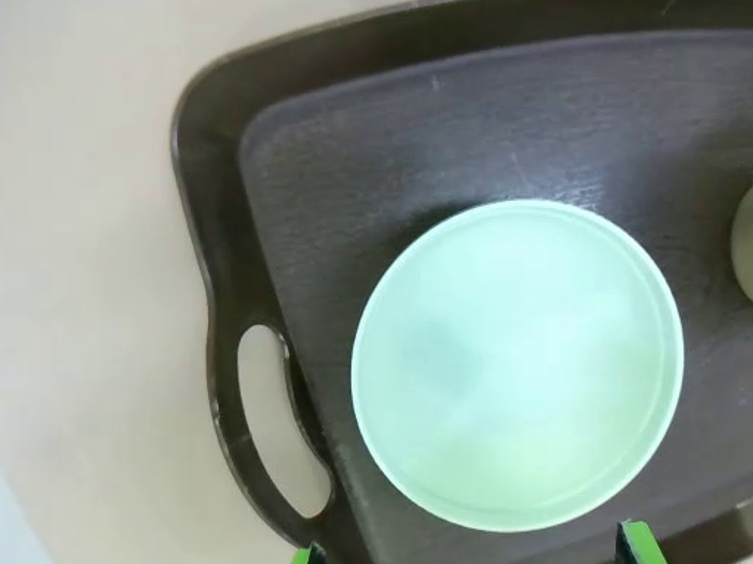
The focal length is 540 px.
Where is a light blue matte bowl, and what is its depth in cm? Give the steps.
Pixel: (517, 355)
Endpoints: (517, 201), (517, 530)
Span in pixels = 530 - 201 = 329 px
Actual span: about 12.4 cm
Depth = focal length * actual span / span in pixels = 540 * 12.4 / 329 = 20.4 cm
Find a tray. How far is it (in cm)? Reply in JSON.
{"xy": [632, 105], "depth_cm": 21.2}
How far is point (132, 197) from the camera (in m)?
0.18
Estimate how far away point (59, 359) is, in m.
0.19
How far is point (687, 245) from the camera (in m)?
0.23
